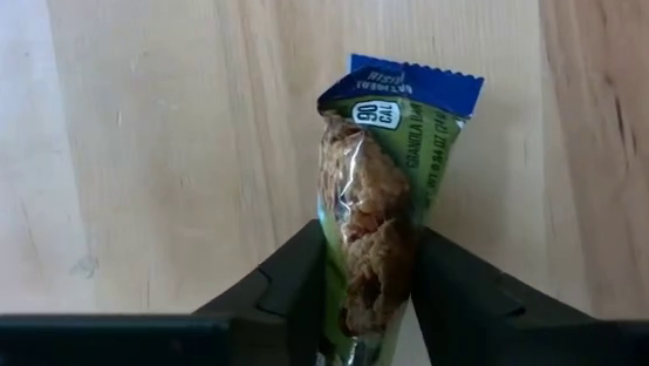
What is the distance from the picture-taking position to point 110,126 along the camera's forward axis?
0.318 feet

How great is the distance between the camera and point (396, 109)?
7.6cm

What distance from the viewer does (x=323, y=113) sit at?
7.9cm

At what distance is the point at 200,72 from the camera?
0.308 ft

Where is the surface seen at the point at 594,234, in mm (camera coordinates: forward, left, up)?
(97, -72, -14)

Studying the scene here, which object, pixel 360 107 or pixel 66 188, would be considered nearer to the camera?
pixel 360 107

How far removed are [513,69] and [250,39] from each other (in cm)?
6.5

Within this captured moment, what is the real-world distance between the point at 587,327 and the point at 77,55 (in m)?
0.114

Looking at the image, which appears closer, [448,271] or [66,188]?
[448,271]

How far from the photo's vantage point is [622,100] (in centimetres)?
9.1

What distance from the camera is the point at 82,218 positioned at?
102 mm

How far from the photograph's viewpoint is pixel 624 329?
3.6 cm

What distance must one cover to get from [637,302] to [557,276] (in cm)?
2.4

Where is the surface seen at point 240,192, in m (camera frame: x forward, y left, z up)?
(0.099, 0.021, -0.003)

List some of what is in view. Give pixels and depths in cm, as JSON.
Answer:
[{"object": "granola bar", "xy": [377, 184], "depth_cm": 7.4}, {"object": "table", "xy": [138, 137], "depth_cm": 9.7}]

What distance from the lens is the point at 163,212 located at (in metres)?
0.100

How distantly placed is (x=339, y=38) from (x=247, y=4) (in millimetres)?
23
